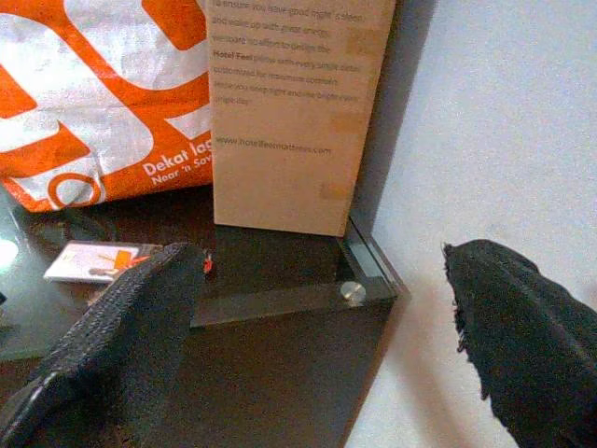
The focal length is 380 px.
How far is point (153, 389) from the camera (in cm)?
7.1
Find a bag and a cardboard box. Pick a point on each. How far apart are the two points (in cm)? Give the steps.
Bag: at (104, 92), depth ≈ 38.2 cm
Cardboard box: at (295, 64), depth ≈ 33.9 cm
Offset in the image plane ≈ 19.4 cm
Depth offset = 38.2 - 33.9 = 4.3 cm
Total distance = √(offset in the image plane² + depth offset²) = √(19.4² + 4.3²) = 19.9 cm
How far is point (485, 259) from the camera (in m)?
0.087
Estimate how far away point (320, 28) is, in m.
0.321
